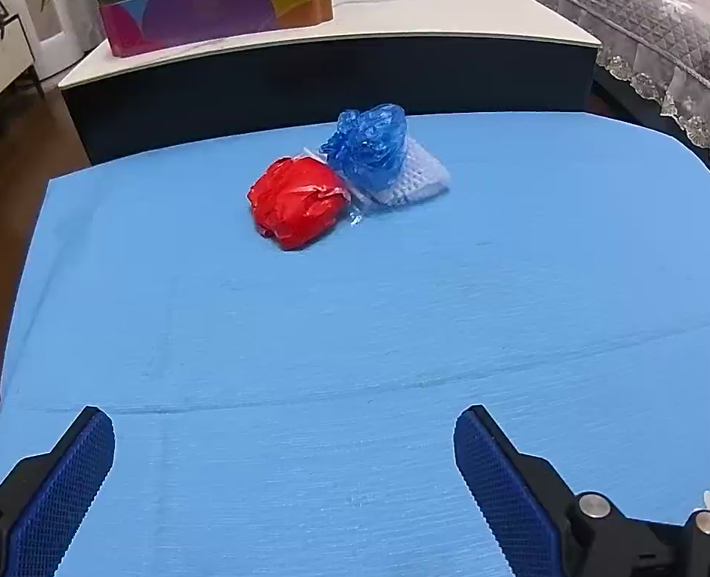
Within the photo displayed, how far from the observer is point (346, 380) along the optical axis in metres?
0.265

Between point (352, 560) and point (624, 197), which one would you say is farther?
point (624, 197)

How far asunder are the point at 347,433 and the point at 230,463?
0.217 ft

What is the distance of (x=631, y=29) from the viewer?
0.889 m

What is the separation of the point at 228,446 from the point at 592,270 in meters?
0.282

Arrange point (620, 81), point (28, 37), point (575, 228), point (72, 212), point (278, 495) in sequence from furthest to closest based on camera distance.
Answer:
point (28, 37) > point (620, 81) > point (72, 212) > point (575, 228) > point (278, 495)

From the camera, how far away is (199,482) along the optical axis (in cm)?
22.2

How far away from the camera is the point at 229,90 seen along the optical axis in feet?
1.363

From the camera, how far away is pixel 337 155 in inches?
13.83

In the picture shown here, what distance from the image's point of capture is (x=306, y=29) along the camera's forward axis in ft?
1.327

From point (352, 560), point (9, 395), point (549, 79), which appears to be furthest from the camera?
point (549, 79)

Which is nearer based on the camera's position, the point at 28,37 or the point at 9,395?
the point at 9,395

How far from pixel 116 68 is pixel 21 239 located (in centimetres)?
74.3

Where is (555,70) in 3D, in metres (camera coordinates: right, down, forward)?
(0.224, -0.230, 0.423)

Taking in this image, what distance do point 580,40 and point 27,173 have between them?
4.544ft

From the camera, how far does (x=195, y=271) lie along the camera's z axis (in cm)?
32.5

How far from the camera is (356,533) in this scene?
0.206 m

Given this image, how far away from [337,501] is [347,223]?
210mm

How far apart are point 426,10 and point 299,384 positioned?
42.7 cm

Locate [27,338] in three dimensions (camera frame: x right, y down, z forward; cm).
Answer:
(-25.0, 4.0, 28.6)

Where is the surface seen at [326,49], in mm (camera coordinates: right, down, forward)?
(-21, -228, 397)

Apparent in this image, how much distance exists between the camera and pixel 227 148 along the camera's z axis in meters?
0.435

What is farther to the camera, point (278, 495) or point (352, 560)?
point (278, 495)
